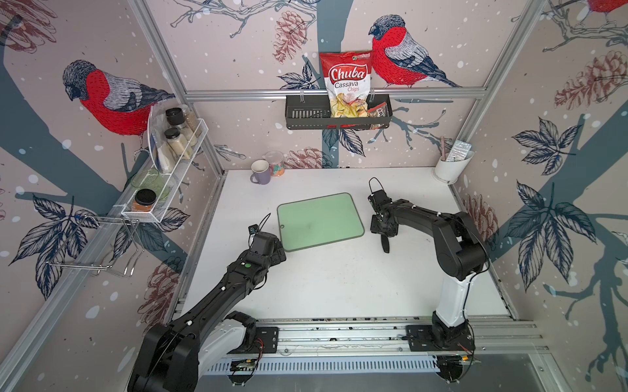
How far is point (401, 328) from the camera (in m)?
0.775
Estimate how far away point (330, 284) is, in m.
0.863
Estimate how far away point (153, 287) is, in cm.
79.9
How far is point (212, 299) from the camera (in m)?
0.504
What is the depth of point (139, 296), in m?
0.737
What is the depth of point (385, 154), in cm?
123.4
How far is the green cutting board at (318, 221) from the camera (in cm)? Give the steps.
Edge pixels: (278, 229), (359, 213)
Actual span: about 35.6 cm
Apparent span = sqrt((359 - 278)^2 + (229 - 213)^2) = 83 px
Focal length: about 240 px
Depth = focal length * actual span / apparent span = 240 * 35.6 / 83 = 102.9 cm
